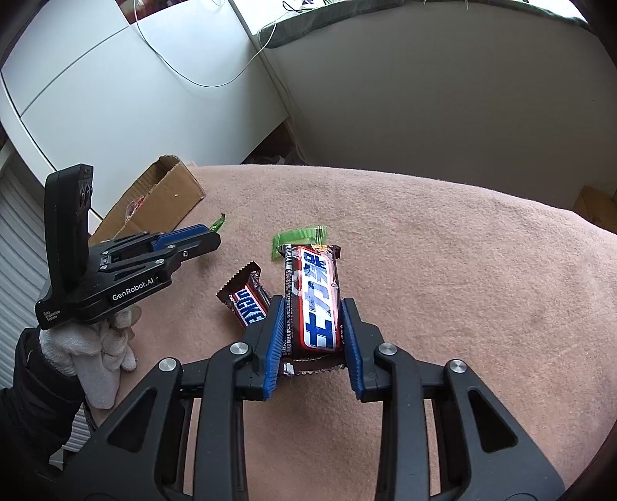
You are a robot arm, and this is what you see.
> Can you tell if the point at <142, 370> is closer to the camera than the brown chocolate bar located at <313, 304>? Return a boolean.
false
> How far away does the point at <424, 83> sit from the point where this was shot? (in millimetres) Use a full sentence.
The z-distance from the camera to the point at <424, 83> is 410 mm.
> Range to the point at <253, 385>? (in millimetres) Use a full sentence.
Relative to the camera, the point at <253, 385> sits at a depth of 63 mm.
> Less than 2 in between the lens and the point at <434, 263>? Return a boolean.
false
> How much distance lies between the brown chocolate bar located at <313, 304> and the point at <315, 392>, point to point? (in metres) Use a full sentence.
In the real scene, the brown chocolate bar located at <313, 304> and the point at <315, 392> are separated by 0.059 m, point to point.
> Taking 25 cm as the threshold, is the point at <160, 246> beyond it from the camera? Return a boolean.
false
